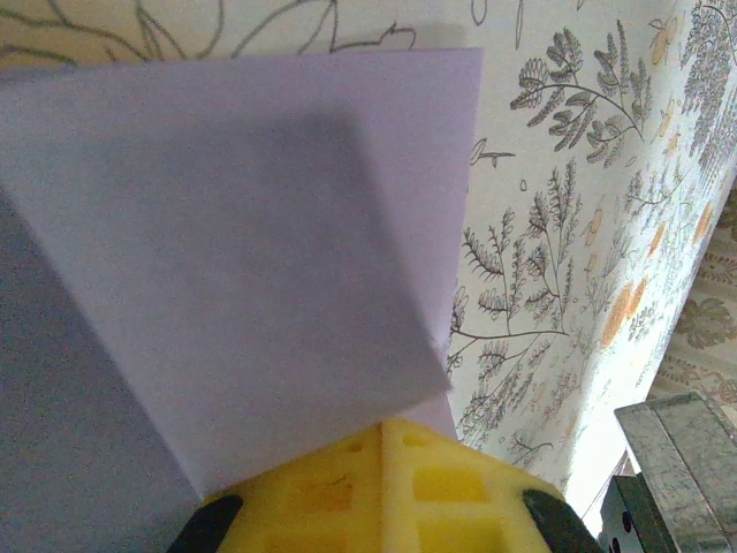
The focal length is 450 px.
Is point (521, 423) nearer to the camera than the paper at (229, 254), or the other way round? the paper at (229, 254)
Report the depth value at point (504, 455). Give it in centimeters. 17.4 centimeters
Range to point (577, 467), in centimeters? 32.1 centimeters
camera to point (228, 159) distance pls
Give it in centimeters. 5.0 centimeters
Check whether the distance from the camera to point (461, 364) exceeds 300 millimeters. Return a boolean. false
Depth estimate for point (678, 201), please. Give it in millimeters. 270 millimeters
